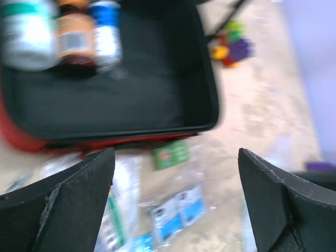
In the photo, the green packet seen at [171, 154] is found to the left of the gripper.
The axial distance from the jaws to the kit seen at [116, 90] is 15.1cm.
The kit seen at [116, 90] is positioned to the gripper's left.
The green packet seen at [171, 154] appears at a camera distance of 33.1cm.
